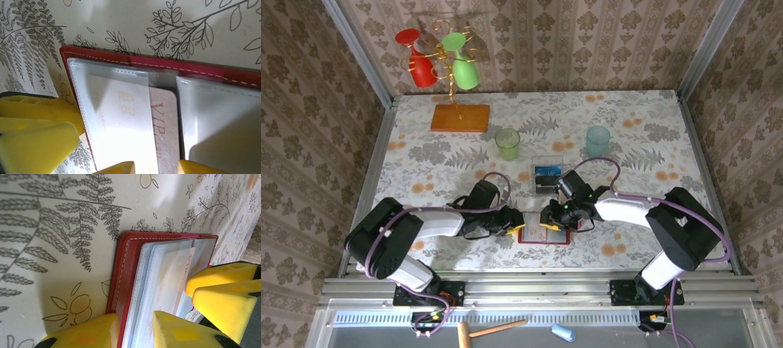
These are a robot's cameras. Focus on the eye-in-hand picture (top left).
What distance is the pale pink VIP card at pixel (164, 134) from the robot's fingertips?
=> 0.7 inches
